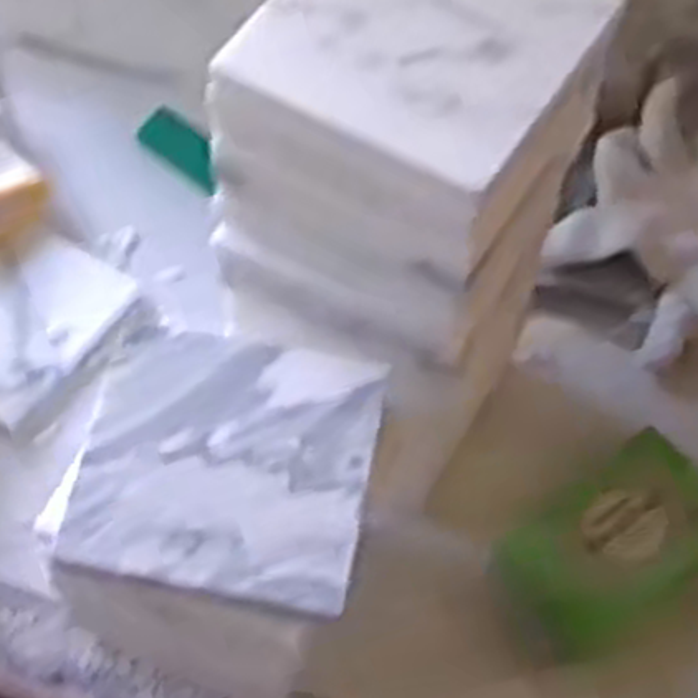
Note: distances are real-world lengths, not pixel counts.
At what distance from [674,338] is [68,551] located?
0.33 meters

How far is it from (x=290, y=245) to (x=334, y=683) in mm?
196

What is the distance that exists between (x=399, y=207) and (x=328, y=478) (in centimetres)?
9.5

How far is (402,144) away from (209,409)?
0.12 metres

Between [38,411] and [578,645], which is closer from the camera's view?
[578,645]

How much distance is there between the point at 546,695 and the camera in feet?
1.78

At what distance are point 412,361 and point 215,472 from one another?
0.08 metres

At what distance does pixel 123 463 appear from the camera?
1.470 ft

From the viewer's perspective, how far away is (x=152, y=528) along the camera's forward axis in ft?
1.43

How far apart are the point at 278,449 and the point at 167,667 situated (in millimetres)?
151

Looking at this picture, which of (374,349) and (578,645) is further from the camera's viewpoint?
(578,645)

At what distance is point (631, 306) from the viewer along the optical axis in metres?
0.67

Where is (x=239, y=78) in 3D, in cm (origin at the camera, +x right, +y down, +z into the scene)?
(-3.6, -8.7, 43.0)

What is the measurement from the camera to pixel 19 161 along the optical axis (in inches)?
26.43

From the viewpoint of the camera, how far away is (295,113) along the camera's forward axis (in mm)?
425

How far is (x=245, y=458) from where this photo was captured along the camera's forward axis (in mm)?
453

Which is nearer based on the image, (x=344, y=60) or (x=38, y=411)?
(x=344, y=60)

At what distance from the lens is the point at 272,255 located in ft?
1.56

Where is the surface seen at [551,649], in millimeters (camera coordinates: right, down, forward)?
(85, 127, 546)

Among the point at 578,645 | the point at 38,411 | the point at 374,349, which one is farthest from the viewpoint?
the point at 38,411

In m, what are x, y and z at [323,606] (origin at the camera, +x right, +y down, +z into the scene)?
(-0.008, 0.085, 0.424)

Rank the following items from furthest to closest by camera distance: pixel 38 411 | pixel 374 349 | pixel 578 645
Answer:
pixel 38 411 > pixel 578 645 > pixel 374 349

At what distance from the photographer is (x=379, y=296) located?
0.46 meters
